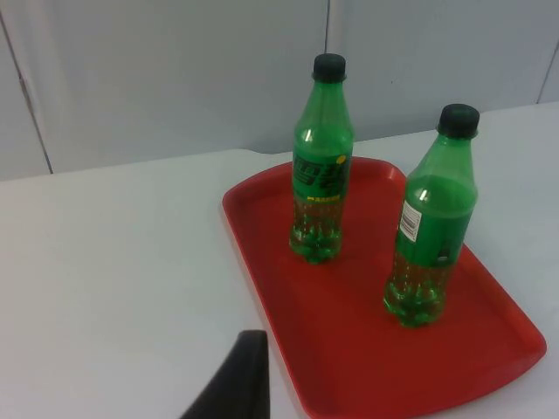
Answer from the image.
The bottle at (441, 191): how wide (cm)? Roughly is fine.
My estimate is 6 cm.

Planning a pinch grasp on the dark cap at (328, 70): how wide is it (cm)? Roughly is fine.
Looks like 3 cm.

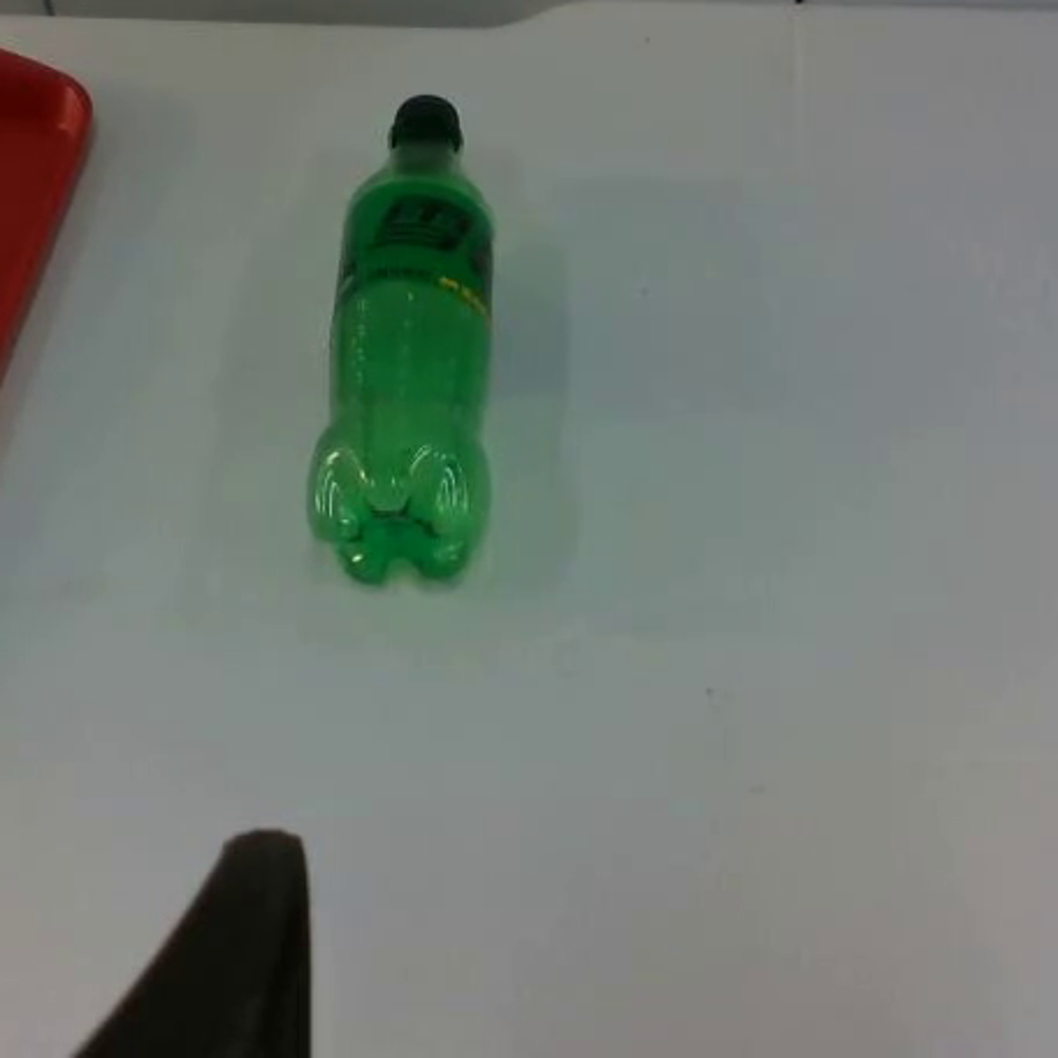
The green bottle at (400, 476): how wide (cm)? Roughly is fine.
My estimate is 6 cm.

